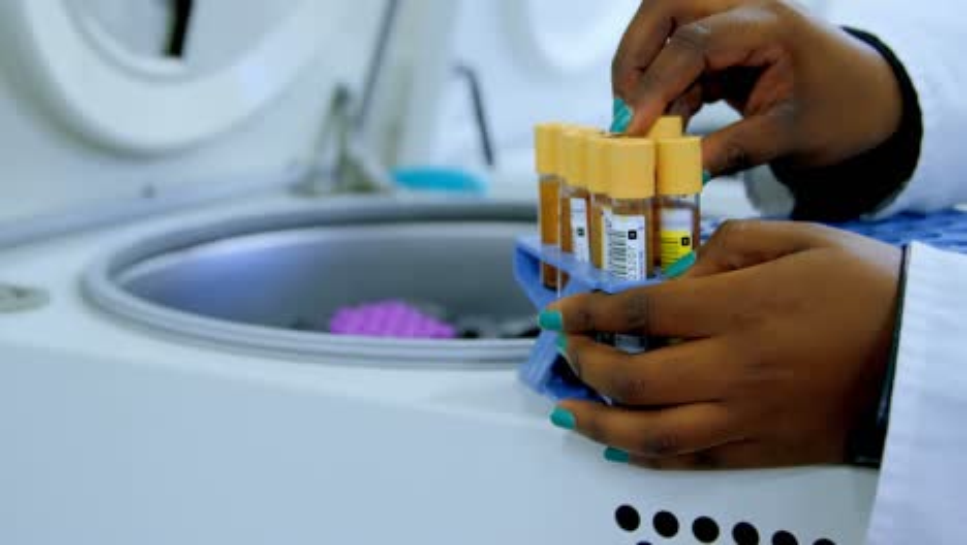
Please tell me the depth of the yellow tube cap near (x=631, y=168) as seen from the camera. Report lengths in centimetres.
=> Maybe 57 cm.
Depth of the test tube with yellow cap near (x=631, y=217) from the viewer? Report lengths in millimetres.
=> I'd say 573 mm.
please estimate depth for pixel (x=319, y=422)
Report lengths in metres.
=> 0.64 m, roughly.
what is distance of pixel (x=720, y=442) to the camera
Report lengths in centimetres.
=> Maybe 56 cm.
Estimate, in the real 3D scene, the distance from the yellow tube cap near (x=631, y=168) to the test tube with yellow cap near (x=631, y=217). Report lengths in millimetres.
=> It's about 19 mm.
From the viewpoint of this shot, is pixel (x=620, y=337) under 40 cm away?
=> no
